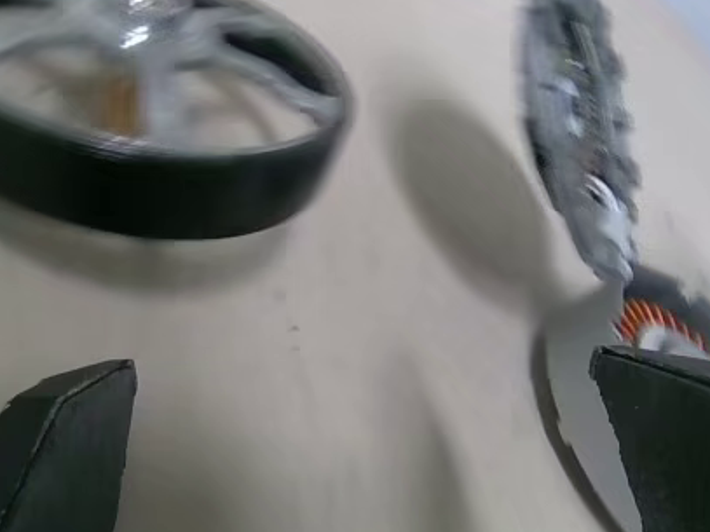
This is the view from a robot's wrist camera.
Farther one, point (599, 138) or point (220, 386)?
point (599, 138)
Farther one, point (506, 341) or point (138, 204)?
point (506, 341)
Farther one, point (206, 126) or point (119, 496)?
point (206, 126)
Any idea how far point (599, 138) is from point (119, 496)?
138 millimetres
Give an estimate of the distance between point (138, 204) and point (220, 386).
35 millimetres
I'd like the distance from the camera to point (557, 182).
163 millimetres
